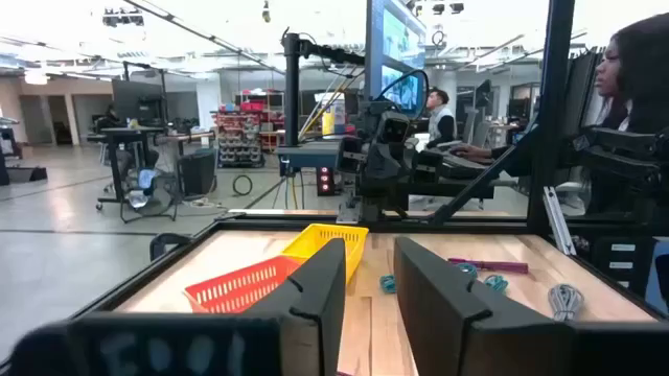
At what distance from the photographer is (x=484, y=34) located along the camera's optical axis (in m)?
4.233

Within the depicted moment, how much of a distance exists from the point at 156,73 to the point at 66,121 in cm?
184.3

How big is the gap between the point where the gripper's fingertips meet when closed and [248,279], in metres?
0.389

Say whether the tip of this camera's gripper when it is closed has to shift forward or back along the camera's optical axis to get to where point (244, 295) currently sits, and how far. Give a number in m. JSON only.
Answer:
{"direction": "forward", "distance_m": 0.349}

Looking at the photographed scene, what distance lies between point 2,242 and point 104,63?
124.26 inches

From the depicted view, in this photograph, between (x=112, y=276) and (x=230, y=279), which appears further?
(x=112, y=276)

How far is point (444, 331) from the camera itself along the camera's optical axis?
0.066 metres

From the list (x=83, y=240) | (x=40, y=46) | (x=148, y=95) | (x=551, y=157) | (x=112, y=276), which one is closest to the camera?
(x=551, y=157)

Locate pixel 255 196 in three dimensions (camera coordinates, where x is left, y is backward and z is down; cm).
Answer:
(99.2, -409.2, 5.8)

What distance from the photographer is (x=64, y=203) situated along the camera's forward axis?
427.5 cm

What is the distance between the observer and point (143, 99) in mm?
3742

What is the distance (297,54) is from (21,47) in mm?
6081

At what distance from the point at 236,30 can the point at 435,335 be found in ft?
17.410

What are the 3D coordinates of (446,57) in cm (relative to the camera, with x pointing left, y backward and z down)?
(-141.0, -435.6, -173.5)

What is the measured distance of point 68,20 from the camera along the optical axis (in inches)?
178.06

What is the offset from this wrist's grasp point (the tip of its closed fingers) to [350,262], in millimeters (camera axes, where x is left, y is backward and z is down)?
(-11, -438, 95)

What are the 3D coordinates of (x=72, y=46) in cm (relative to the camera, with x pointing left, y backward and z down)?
(369.5, -466.5, -203.1)

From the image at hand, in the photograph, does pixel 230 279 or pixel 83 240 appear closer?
pixel 230 279

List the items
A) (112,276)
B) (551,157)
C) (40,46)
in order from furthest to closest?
(40,46)
(112,276)
(551,157)

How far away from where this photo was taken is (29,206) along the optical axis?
13.757ft

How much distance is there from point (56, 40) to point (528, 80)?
6443mm

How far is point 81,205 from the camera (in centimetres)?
423.0

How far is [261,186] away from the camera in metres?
4.395

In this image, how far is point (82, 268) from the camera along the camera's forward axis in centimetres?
250.6

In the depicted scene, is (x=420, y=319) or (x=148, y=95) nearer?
(x=420, y=319)

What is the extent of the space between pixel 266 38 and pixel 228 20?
54.1cm

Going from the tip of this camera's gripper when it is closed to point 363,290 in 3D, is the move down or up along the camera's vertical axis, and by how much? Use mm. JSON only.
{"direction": "down", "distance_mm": 129}
